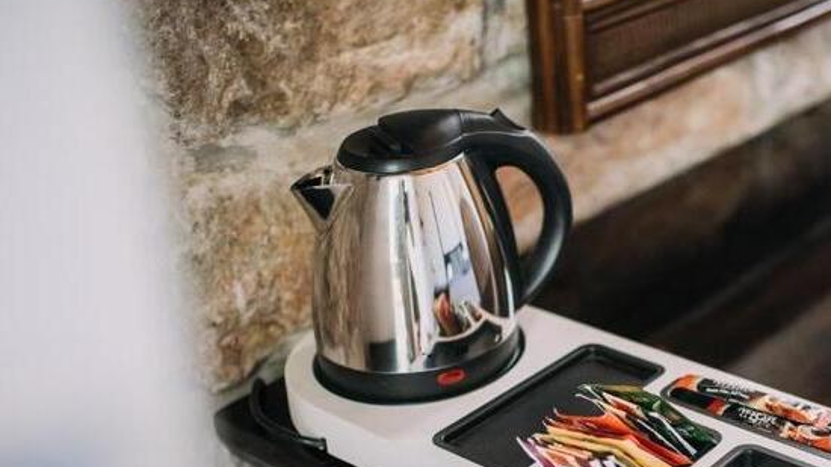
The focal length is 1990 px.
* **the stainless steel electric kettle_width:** 0.2 m
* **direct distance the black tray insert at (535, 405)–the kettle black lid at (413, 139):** 0.2 m
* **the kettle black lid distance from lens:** 1.3 m
